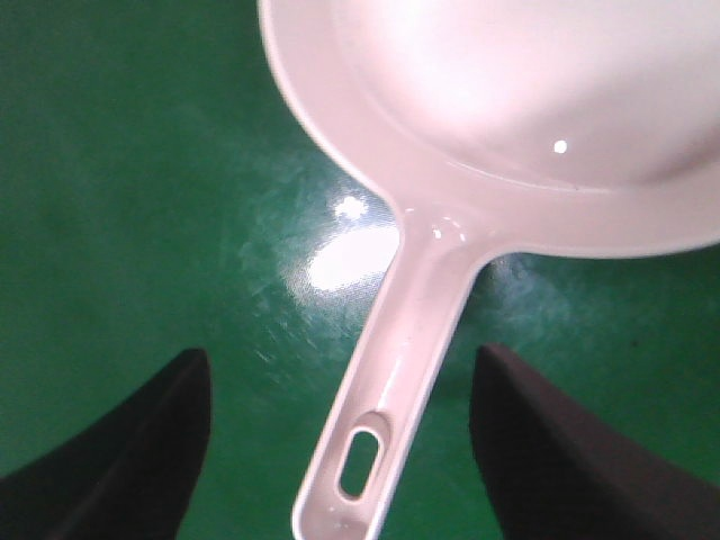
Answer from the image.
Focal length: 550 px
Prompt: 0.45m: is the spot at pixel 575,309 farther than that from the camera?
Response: No

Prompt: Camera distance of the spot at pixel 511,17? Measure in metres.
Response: 0.228m

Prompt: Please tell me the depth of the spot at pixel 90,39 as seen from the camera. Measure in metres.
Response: 0.301m

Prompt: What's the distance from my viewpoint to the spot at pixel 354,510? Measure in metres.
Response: 0.198m

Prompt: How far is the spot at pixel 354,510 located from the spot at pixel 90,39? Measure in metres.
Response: 0.268m

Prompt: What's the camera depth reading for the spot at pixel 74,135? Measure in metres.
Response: 0.316m

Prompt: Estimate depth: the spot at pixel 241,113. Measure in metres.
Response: 0.278m

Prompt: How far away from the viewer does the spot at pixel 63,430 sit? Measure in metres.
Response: 0.365m

